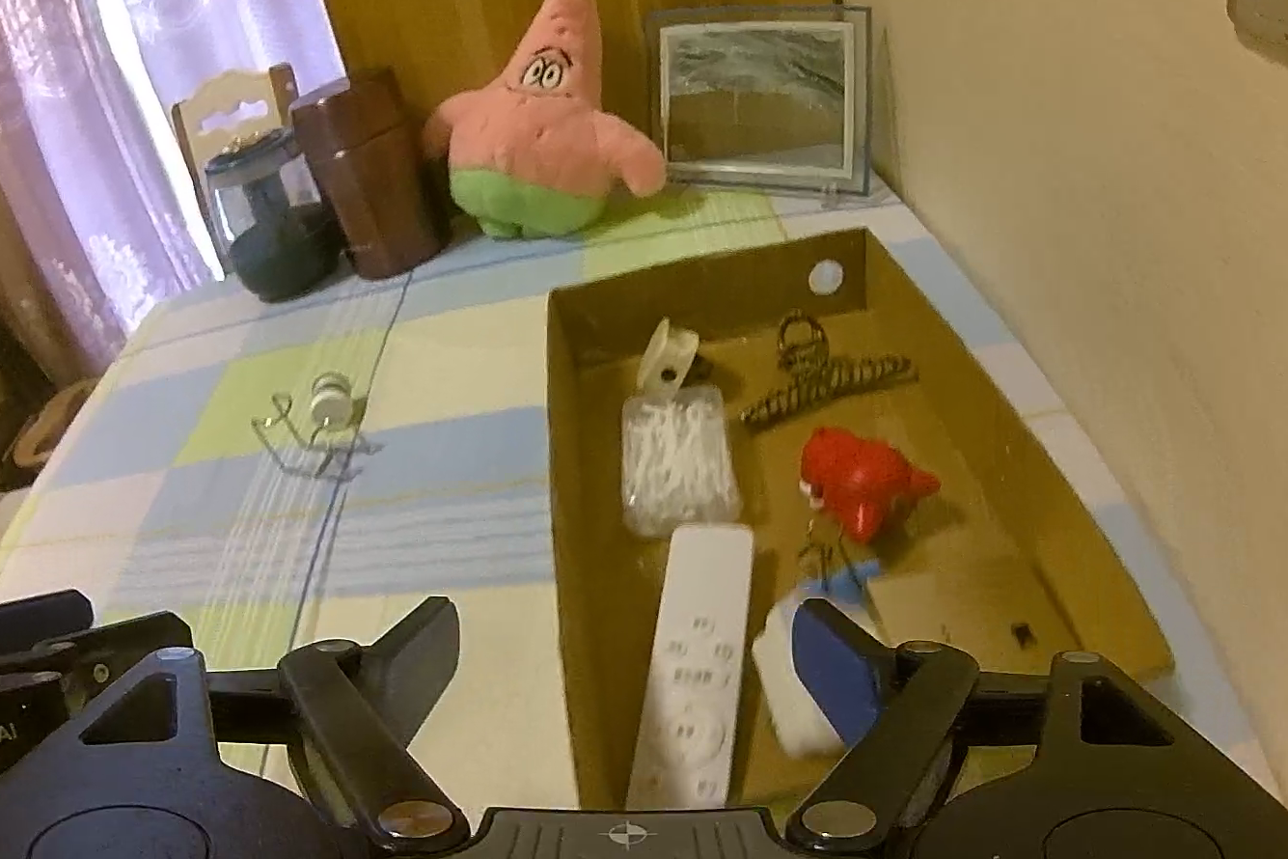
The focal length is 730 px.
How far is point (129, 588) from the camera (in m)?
0.41
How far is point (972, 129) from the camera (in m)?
0.43
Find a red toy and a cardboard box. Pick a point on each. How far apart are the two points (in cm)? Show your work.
Red toy: pixel (866, 483), depth ≈ 31.6 cm
Cardboard box: pixel (1005, 552), depth ≈ 31.2 cm
Difference in the image plane ≈ 8.2 cm
Depth difference = 31.6 - 31.2 = 0.4 cm
Straight-line distance = √(difference in the image plane² + depth difference²) = √(8.2² + 0.4²) = 8.2 cm
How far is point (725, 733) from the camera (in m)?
0.27
